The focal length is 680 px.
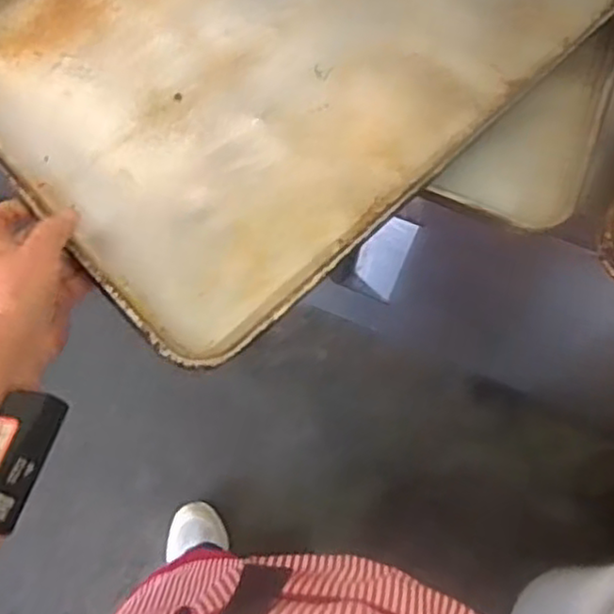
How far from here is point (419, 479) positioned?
1.346 metres

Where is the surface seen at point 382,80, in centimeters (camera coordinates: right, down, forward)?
(7.1, -21.0, 60.2)

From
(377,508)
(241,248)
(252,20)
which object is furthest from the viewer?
(377,508)

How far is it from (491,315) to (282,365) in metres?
0.420

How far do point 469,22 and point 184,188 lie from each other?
1.095 feet

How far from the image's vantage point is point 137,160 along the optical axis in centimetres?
55.6

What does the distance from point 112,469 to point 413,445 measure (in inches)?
21.78

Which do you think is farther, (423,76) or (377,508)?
(377,508)

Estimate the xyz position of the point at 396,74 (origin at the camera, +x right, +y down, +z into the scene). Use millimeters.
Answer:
(84, -217, 605)

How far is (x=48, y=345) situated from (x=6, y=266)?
5.9 centimetres

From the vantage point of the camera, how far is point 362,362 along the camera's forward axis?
1393 mm

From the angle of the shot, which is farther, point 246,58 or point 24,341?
point 246,58

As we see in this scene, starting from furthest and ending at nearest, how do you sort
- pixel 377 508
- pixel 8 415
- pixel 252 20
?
pixel 377 508, pixel 252 20, pixel 8 415

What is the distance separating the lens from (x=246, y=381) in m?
1.361

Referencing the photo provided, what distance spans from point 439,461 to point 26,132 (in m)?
1.019

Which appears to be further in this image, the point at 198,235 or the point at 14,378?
the point at 198,235

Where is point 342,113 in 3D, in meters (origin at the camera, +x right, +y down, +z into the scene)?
(0.032, -0.174, 0.588)

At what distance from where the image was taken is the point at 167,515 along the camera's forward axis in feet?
4.339

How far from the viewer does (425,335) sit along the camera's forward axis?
1377mm

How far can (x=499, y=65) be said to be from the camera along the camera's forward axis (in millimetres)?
623

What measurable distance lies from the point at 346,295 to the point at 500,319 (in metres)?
0.326

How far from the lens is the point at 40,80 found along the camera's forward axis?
0.568 m

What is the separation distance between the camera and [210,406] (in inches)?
52.68
